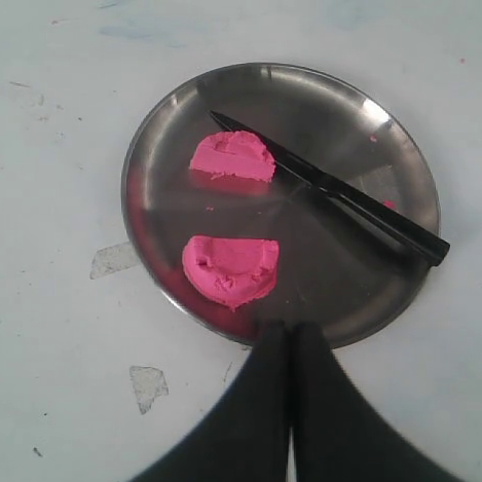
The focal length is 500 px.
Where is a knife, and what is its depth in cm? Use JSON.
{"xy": [401, 228], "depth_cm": 40.6}
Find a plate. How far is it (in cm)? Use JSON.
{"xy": [348, 282], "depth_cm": 40.1}
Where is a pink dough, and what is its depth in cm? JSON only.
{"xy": [231, 271], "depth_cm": 35.5}
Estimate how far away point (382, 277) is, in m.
0.407
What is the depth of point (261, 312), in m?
0.375
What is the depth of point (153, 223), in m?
0.386
